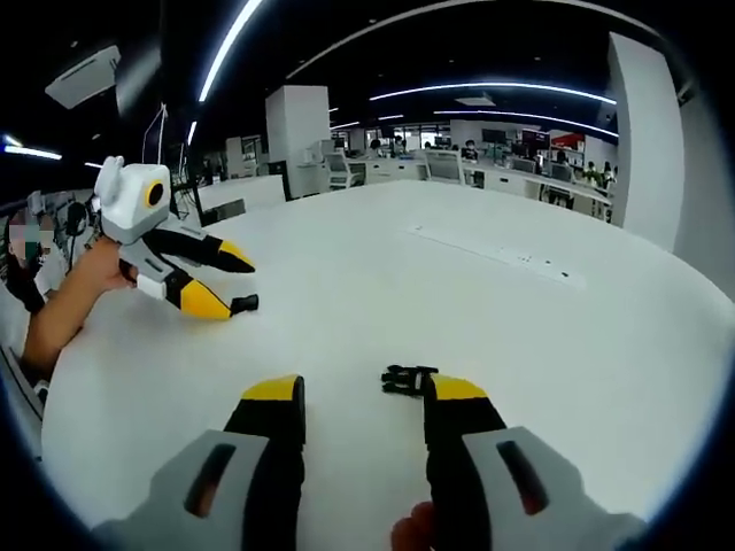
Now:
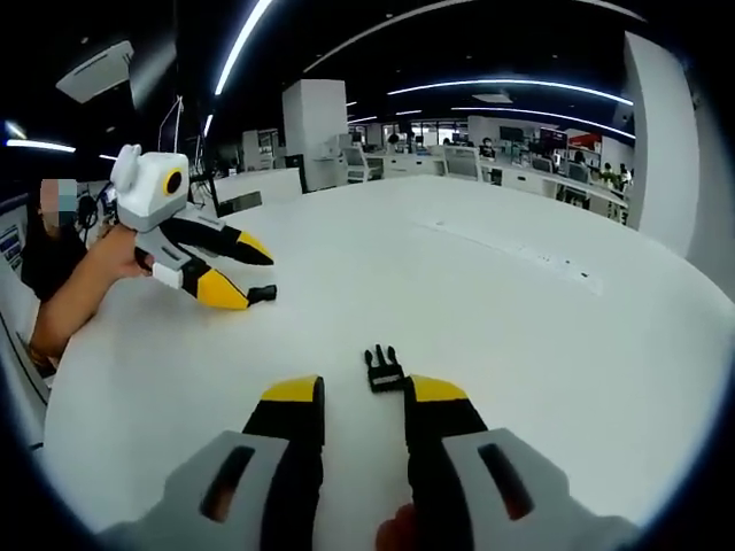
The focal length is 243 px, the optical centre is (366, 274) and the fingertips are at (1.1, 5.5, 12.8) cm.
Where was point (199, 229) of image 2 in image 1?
[181, 239]
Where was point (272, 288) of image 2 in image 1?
[254, 298]
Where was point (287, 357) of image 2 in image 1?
[271, 363]
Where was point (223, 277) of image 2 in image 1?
[205, 288]
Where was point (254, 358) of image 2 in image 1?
[238, 365]
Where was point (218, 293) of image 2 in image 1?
[201, 304]
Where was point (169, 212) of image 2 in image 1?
[151, 224]
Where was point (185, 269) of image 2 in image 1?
[168, 280]
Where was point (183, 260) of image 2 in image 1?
[166, 271]
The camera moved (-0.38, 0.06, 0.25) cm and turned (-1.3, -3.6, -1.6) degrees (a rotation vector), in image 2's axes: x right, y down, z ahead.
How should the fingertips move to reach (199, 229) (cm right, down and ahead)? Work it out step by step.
Match in image 1: (181, 239)
Lens distortion: too large to triangulate
Depth ≈ 21.9 cm
Right of the camera ≈ -18.6 cm
Down from the camera ≈ -5.0 cm
From the fingertips = (right, down, depth) - fingertips = (-18.6, -5.0, 21.9) - (1.1, 5.5, 12.8) = (-19.7, -10.5, 9.1) cm
If I closed now, would that point be between the fingertips? no
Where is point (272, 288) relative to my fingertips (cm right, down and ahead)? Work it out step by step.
Match in image 1: (254, 298)
Lens distortion: small
Without the rotation = (254, 298) rotated by (1.3, 3.6, 1.6) degrees = (272, 289)
Parallax in y = 289 - 288 = 1 px, too small to triangulate
Depth ≈ 21.6 cm
Right of the camera ≈ -8.8 cm
Down from the camera ≈ 1.4 cm
From the fingertips = (right, down, depth) - fingertips = (-8.8, 1.4, 21.6) - (1.1, 5.5, 12.8) = (-9.9, -4.1, 8.8) cm
If I closed now, would that point be between the fingertips? no
